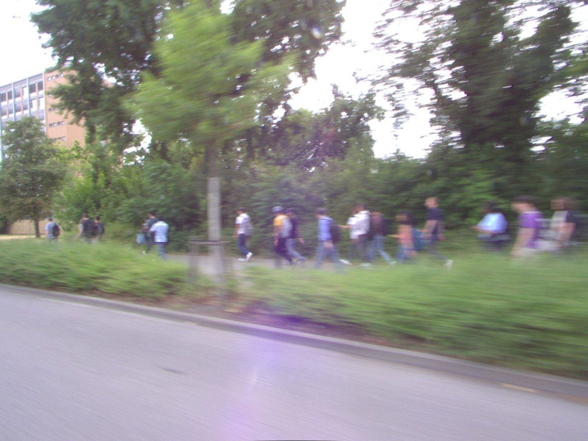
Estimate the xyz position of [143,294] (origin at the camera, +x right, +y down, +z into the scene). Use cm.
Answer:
(-284, 133, 677)

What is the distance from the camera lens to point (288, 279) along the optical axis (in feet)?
19.4

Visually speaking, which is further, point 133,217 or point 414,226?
point 133,217

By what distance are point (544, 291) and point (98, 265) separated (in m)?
7.76

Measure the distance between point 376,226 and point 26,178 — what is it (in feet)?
114

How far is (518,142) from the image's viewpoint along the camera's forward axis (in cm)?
1165

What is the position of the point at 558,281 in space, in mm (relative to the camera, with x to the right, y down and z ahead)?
(2716, 602, 3690)

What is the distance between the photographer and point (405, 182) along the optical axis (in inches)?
435

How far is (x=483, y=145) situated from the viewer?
12.6 m

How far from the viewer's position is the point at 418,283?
482cm

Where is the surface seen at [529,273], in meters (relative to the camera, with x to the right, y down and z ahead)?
(2.54, 0.56, 3.89)

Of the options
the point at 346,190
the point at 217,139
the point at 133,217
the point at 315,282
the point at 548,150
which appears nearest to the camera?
the point at 315,282

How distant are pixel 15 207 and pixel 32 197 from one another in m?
1.90

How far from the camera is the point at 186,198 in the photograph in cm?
1581

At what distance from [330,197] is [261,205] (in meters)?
3.14

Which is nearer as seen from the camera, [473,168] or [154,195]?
[473,168]

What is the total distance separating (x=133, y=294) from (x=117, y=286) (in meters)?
0.37

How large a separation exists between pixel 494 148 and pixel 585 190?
3.50 metres

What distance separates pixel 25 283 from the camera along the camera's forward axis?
8723 millimetres

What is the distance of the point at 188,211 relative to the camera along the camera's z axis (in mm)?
15393

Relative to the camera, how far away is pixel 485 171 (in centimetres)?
1104

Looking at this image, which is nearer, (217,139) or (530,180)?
(217,139)

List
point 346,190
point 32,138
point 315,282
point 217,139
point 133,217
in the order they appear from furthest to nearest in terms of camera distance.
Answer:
point 32,138, point 133,217, point 346,190, point 217,139, point 315,282
